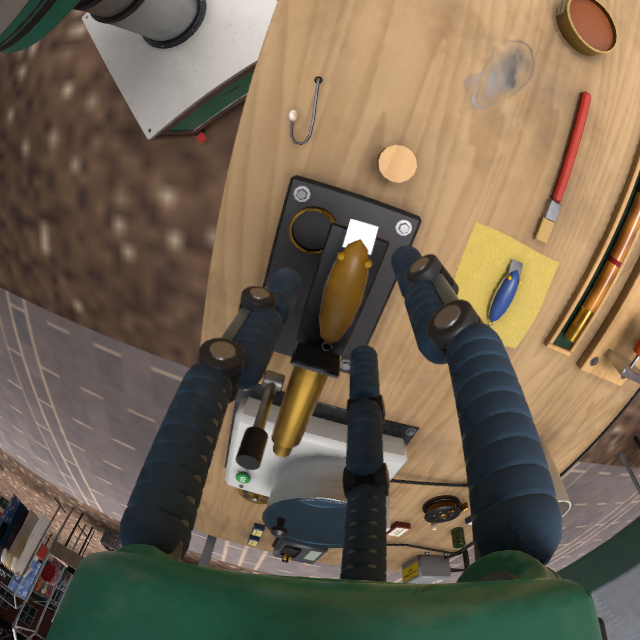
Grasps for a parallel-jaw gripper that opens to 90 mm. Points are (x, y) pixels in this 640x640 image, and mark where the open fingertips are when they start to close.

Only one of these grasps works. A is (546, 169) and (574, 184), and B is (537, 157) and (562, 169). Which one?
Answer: A

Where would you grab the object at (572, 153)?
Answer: [[553, 158], [575, 171]]

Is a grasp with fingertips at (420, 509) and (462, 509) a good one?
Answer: Yes

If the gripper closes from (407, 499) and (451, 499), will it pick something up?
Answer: No

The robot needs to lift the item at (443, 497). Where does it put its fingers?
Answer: [[418, 514], [464, 505]]

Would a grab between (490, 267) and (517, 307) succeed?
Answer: Yes

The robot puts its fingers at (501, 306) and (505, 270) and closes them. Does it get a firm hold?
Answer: No

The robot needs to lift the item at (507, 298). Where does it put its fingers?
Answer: [[488, 283], [516, 296]]

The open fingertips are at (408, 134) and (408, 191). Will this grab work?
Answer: Yes

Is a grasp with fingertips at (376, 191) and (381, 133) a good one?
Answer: No

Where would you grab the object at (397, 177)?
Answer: [[349, 150], [436, 165]]

